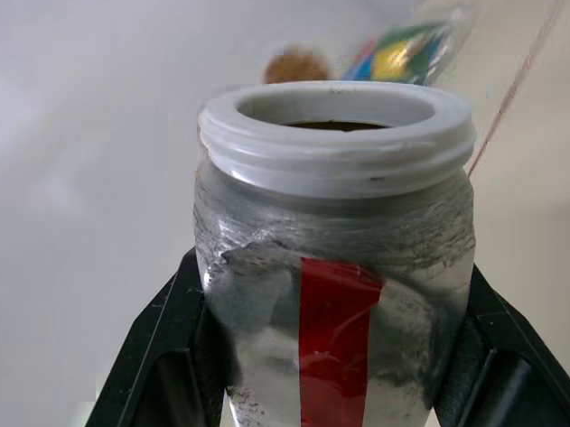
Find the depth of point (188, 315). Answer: About 2.4 in.
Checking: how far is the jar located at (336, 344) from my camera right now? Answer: 2.2 in or so.
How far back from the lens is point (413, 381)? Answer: That's 2.5 in.
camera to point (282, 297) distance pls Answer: The camera is 2.2 in from point (282, 297).
